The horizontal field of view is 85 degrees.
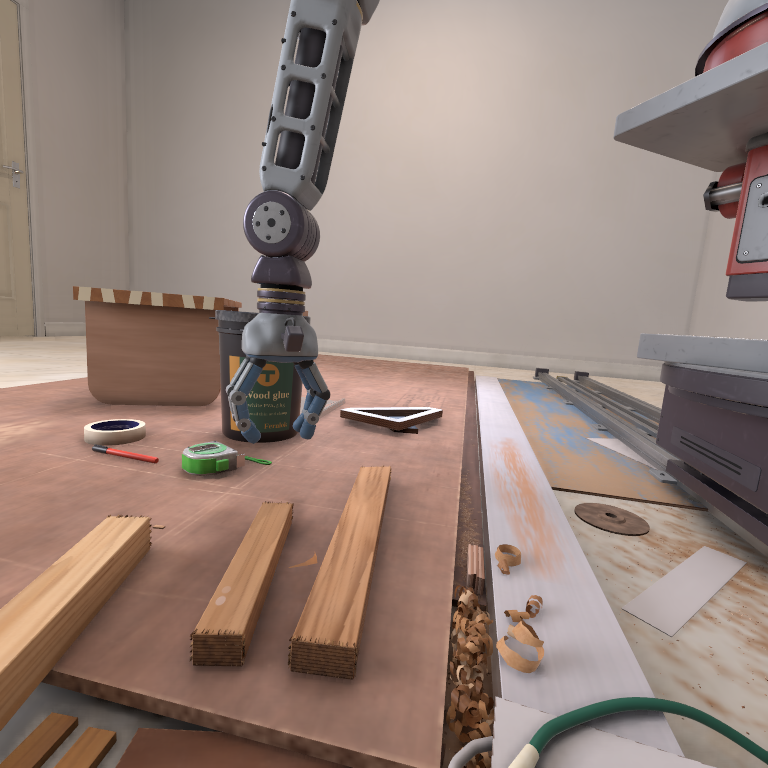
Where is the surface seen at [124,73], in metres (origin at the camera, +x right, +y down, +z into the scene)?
(-2.040, -2.441, 3.276)

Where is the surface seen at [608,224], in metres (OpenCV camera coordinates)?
(1.473, -1.047, 2.735)

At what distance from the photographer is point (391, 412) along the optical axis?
1.054m

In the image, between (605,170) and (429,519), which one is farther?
(605,170)

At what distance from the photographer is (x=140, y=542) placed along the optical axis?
0.407 metres

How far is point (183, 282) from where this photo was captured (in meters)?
3.420

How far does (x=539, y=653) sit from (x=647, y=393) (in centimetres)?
221.7

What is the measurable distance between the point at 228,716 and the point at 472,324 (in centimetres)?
290.2

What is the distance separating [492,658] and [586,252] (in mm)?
2967

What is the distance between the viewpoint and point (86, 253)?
311.1 cm

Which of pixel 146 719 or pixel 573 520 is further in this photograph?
pixel 573 520

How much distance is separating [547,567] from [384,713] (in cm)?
22.2

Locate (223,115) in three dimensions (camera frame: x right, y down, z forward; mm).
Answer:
(-1220, -2040, 3167)

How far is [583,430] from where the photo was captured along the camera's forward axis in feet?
3.858

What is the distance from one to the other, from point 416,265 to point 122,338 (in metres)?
2.318

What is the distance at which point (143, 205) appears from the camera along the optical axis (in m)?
3.402

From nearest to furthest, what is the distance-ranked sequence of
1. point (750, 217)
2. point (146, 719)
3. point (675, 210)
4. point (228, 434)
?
1. point (146, 719)
2. point (750, 217)
3. point (228, 434)
4. point (675, 210)

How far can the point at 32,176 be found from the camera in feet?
8.779

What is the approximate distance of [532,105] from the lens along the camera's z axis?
2734 mm

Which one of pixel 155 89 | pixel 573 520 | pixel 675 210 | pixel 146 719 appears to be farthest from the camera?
pixel 155 89

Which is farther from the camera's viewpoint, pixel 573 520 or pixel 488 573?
pixel 573 520

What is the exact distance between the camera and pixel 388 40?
9.384 feet

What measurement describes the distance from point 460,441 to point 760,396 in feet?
1.714
